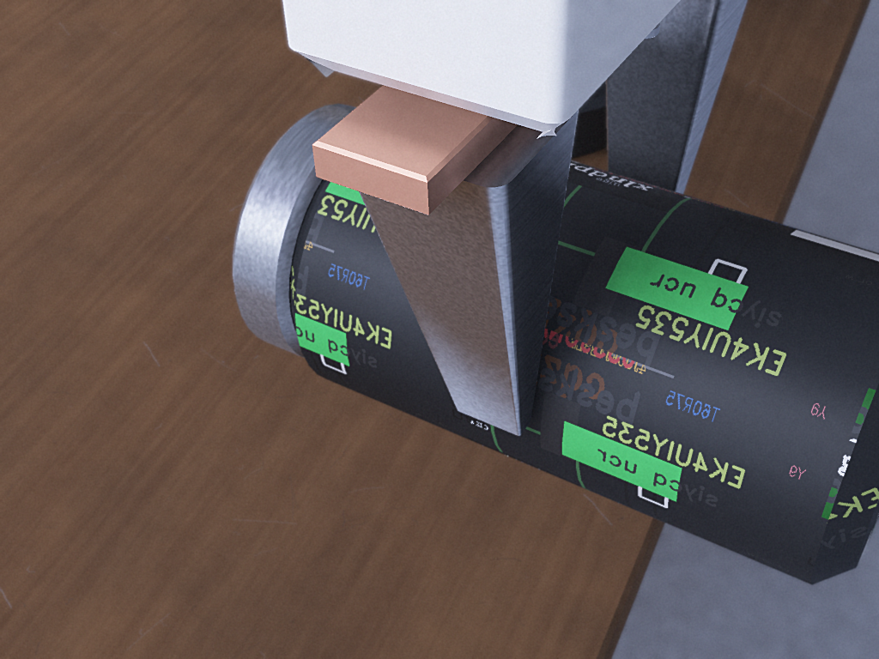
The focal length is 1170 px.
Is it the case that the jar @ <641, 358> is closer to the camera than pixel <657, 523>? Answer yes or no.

Yes

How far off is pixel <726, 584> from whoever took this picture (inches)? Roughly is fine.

Approximately 48in

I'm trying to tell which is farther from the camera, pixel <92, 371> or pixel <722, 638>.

Pixel <722, 638>

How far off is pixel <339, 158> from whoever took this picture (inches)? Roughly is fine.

Approximately 6in

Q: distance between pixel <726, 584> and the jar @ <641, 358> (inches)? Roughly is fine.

Approximately 43in

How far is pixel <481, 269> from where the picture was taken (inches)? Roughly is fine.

Approximately 7in

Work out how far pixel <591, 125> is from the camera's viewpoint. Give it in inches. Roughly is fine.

Approximately 23in

